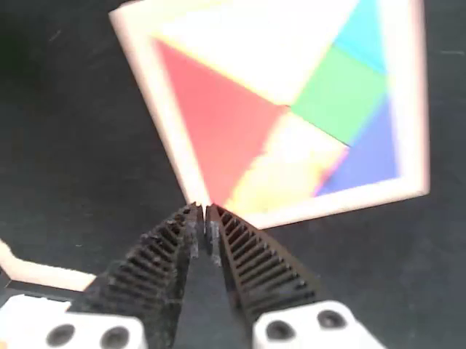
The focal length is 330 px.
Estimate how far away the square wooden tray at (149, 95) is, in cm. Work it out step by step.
Actual span ~ 14.0 cm
Opposite edges: (151, 114), (427, 114)
Span in the image = 427 - 151 = 276 px
Distance = focal length * actual span / span in the image = 330 * 14.0 / 276 = 16.7 cm
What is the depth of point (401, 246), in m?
0.203
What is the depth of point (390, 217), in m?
0.195
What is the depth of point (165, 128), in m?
0.169
